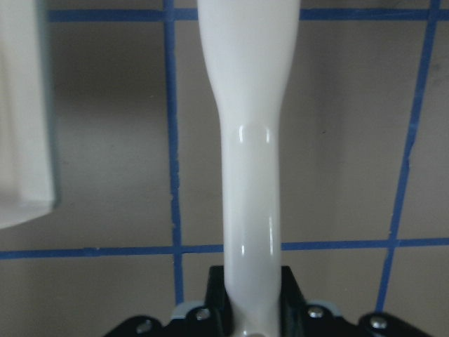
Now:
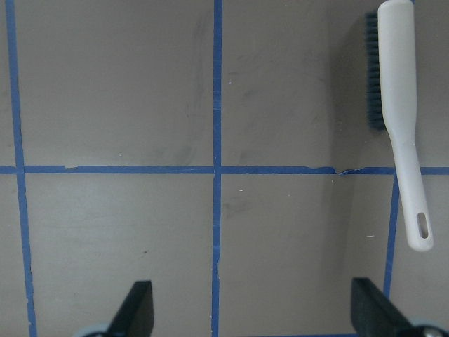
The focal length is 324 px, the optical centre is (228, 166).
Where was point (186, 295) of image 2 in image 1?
[365, 188]
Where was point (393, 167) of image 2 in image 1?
out of view
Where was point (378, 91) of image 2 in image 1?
out of view
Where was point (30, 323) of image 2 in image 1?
[173, 225]
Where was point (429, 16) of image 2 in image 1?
out of view
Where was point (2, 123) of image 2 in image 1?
out of view
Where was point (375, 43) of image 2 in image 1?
out of view
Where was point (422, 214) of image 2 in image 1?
out of view
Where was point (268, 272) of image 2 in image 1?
out of view
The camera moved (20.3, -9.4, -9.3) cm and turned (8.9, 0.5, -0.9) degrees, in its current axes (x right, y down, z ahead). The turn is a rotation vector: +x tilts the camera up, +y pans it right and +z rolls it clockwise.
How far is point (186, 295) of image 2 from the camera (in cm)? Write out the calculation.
In image 1: (365, 188)
Lens distortion: small
Corrected for the turn = (365, 188) rotated by (-8.9, -0.5, 0.9) degrees = (364, 242)
Shift in x = 364 - 186 = 178 px
Pixels from centre = 364 - 228 = 136 px
Depth = (focal length · move right - pixels from centre · move ahead) / shift = (324 · 20.3 - 136 · (-9.3)) / 178 = (6577.2 - (-1264.8)) / 178 = 7842 / 178 = 44.1 cm
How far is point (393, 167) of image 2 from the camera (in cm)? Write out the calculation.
In image 1: out of view, so can't triangulate
Estimated depth ≈ 42.6 cm
